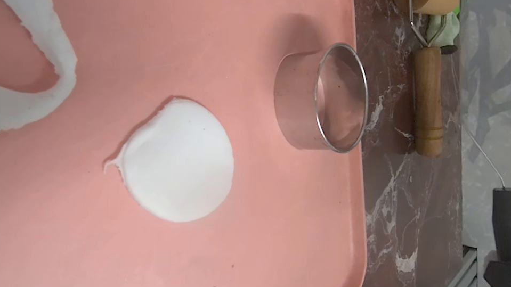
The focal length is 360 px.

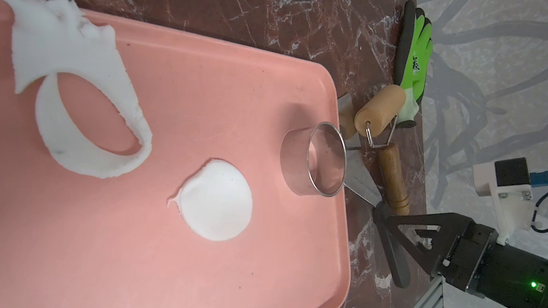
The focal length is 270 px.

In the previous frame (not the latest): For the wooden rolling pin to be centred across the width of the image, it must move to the left.
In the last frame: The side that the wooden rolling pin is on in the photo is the right.
